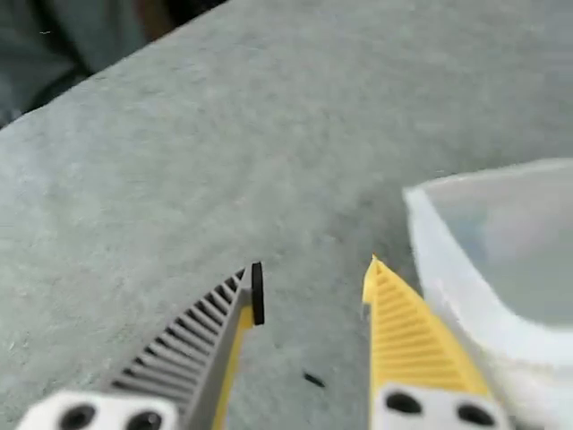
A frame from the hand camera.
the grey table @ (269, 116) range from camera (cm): 31.1
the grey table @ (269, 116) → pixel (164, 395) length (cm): 25.6
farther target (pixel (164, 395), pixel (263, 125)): pixel (263, 125)
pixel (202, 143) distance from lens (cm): 31.5
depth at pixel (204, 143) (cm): 31.5
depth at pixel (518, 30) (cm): 29.0
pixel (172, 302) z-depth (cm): 25.8
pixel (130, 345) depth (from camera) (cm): 25.2
